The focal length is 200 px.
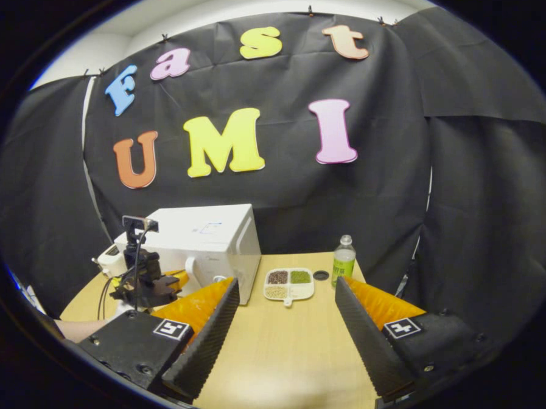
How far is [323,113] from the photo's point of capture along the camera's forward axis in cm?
69.0

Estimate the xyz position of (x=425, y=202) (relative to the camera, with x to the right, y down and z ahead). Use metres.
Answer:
(0.754, -0.015, 0.756)

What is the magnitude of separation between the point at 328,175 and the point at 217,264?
1.878 ft

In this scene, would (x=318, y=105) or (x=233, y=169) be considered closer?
(x=318, y=105)

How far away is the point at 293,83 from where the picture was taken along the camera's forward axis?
66.5 centimetres

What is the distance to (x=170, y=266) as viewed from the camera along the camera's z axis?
46.8 cm

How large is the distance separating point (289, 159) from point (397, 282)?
1089mm

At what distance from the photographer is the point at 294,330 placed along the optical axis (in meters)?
0.408

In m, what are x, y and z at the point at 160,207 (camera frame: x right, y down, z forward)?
(-0.575, 0.017, 0.879)

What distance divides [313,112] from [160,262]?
0.811 metres

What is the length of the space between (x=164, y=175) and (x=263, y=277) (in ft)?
2.249

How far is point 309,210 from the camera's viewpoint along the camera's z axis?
32.50 inches

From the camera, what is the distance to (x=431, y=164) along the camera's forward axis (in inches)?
27.08

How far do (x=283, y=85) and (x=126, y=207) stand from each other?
1088 millimetres

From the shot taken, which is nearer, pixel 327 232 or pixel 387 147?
pixel 387 147

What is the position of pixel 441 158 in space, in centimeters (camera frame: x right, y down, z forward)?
(73.4, -23.4, 59.6)

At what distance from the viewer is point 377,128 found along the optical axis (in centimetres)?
67.8

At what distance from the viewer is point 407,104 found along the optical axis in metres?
0.611

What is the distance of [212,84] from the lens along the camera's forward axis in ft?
2.257

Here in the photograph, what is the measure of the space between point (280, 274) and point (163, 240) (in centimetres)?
40.2

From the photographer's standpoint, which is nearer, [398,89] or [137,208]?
[398,89]
